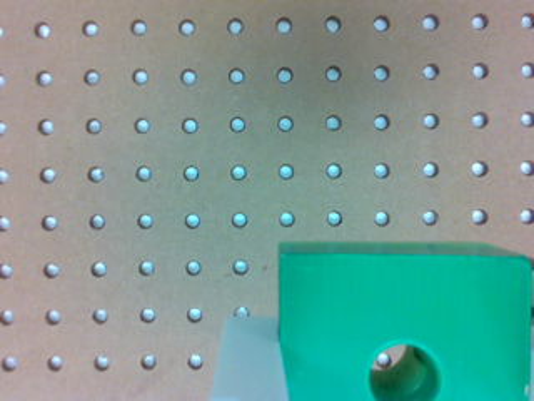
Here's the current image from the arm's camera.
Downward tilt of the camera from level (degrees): 87
